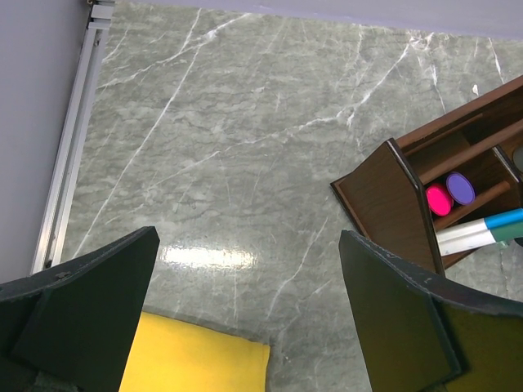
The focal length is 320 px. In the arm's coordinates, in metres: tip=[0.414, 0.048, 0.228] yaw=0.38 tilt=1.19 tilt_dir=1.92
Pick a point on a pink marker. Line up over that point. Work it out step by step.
Pink marker: at (440, 200)
Where the gripper would land: (240, 272)
Error right in the picture: about 0.163 m
Error up in the picture: about 0.053 m
Picture right, in the arm's axes = (cos(yaw), sin(yaw)) = (cos(0.38), sin(0.38)) = (0.929, 0.371)
Picture up, in the arm's axes = (-sin(yaw), cos(yaw)) = (-0.371, 0.929)
Move = error right * picture right + error up * picture up = 0.163 * (0.929, 0.371) + 0.053 * (-0.371, 0.929) = (0.132, 0.110) m
New position = tip + move = (0.414, 0.048) + (0.132, 0.110) = (0.546, 0.158) m
Distance to move = sqrt(0.132^2 + 0.110^2) = 0.172 m
Lined up already (within 0.02 m)? 0.172 >= 0.02, so no
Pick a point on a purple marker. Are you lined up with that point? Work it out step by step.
Purple marker: at (460, 188)
Where the gripper would land: (240, 272)
Error right in the picture: about 0.165 m
Error up in the picture: about 0.056 m
Picture right, in the arm's axes = (cos(yaw), sin(yaw)) = (cos(0.38), sin(0.38)) = (0.929, 0.371)
Picture up, in the arm's axes = (-sin(yaw), cos(yaw)) = (-0.371, 0.929)
Move = error right * picture right + error up * picture up = 0.165 * (0.929, 0.371) + 0.056 * (-0.371, 0.929) = (0.133, 0.113) m
New position = tip + move = (0.414, 0.048) + (0.133, 0.113) = (0.547, 0.161) m
Distance to move = sqrt(0.133^2 + 0.113^2) = 0.175 m
Lined up (within 0.02 m)? 0.175 >= 0.02, so no
